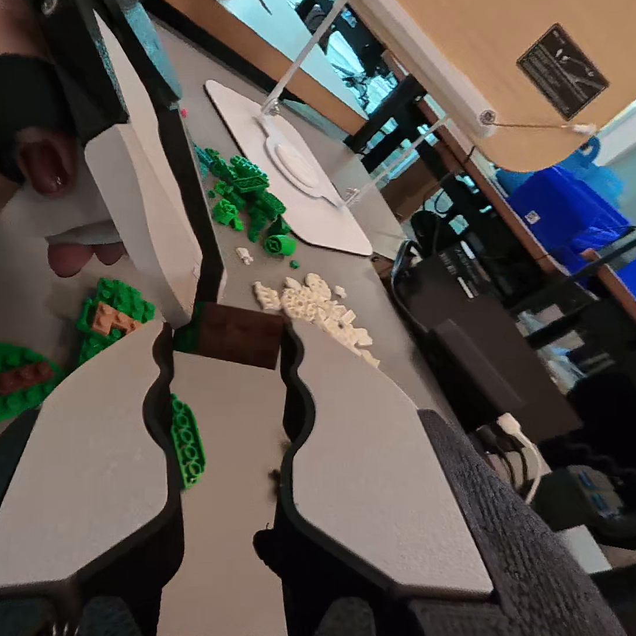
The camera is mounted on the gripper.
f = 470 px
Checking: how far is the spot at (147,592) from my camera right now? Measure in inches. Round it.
Approx. 3 in
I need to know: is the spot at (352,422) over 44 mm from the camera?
Yes
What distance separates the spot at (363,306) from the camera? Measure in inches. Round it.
Approx. 18 in
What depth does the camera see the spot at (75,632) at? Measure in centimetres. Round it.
Approx. 6 cm
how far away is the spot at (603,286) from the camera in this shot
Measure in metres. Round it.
Approx. 1.68 m
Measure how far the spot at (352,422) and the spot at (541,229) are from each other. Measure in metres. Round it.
Approx. 1.92 m
